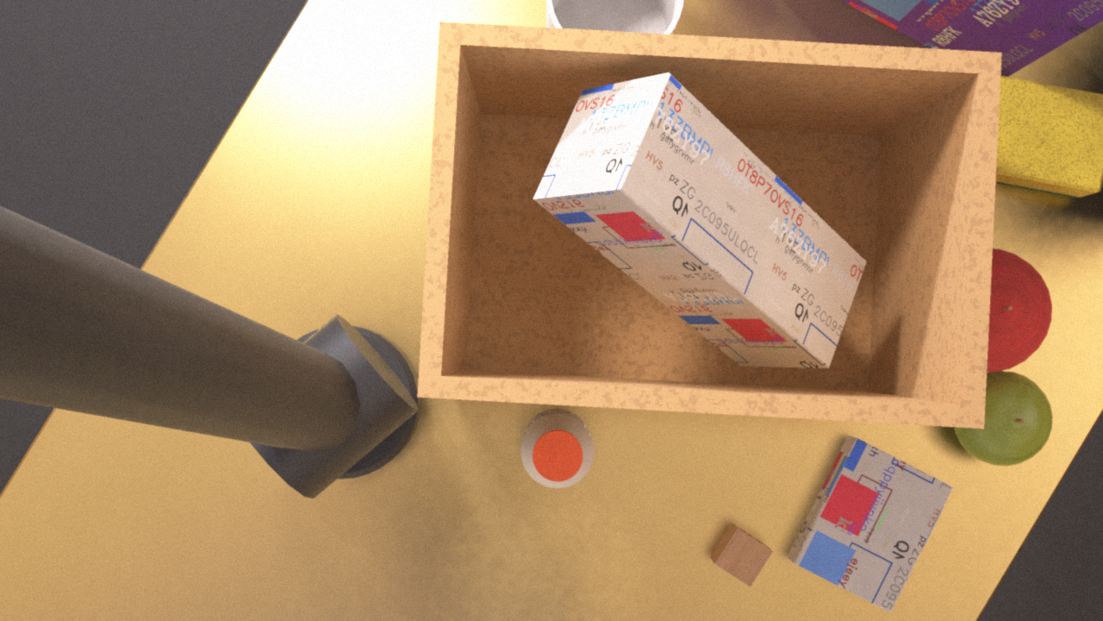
1. distance from camera to the surface at (645, 421)? Give it in millimeters. Digits only.
944
2. Tell me how far into the scene the sponge at pixel (1050, 138) sits, measured from the camera. Give it in millimeters. Digits only.
912
3. What's the depth of the block at pixel (741, 555) in this frame? Give it in millimeters. Digits only.
914
4. Guess how far the box at pixel (869, 523) is from the lens. Give it in millimeters. Digits only.
915
5. Okay, the surface at (1045, 410) versus the surface at (236, 340): which one's closer to the camera?
surface at (236, 340)
6. What is the distance between the camera and the surface at (826, 536)? Give it in millimeters. Digits only.
914
7. Along the viewing direction, how far away is the surface at (869, 356)? Give it in millimeters. Digits only.
942
